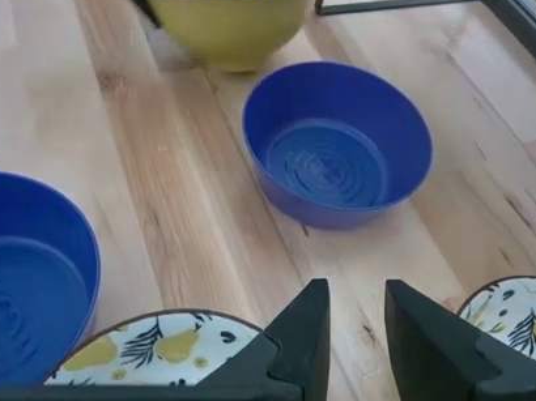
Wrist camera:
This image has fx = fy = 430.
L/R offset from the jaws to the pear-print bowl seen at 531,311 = 10.4 cm to the right
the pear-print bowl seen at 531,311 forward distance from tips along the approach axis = 10.0 cm
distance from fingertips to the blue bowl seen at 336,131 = 21.7 cm
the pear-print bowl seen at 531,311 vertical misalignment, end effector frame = 7.1 cm down
